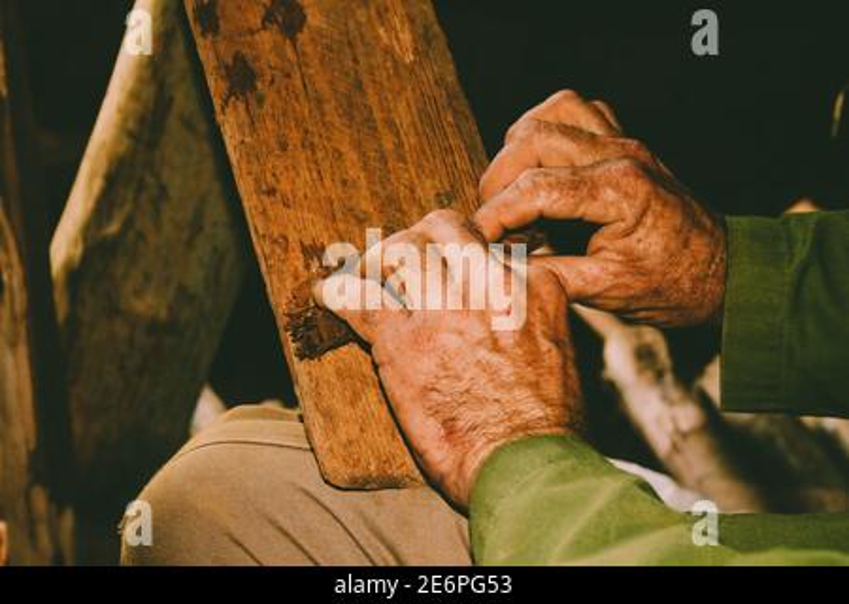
Question: Let me know the depth of the green jacket cuff seen at (755,316).
Answer: 45 cm

Question: Looking at this photo, what's the depth of the surface at (738,385)?
Answer: 45 cm

Question: Do you think the surface at (525,474) or the surface at (819,389) is closer to the camera?
Answer: the surface at (525,474)

Question: I want to know how far the surface at (665,306) is from the camera.
Answer: 45 cm

